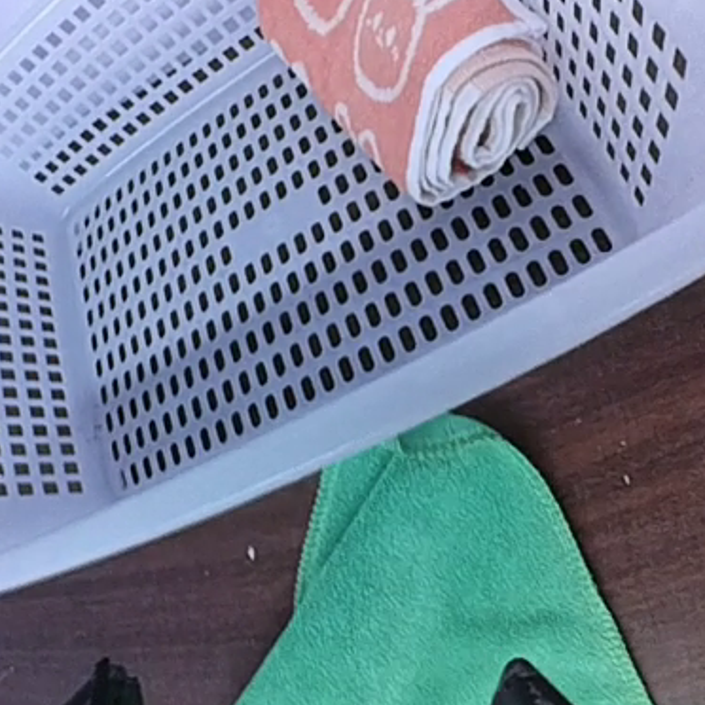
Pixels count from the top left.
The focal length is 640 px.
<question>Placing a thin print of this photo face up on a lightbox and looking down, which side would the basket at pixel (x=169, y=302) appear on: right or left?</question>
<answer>left</answer>
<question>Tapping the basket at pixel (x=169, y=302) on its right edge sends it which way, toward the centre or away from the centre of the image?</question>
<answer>away from the centre</answer>
